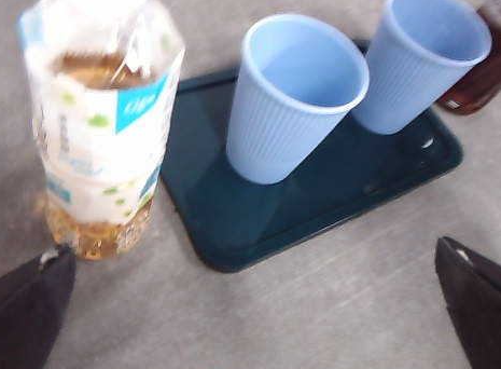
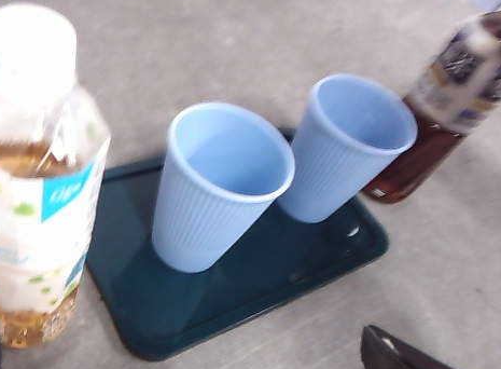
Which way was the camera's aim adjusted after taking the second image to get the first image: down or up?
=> Down.
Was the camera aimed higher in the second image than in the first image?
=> Yes.
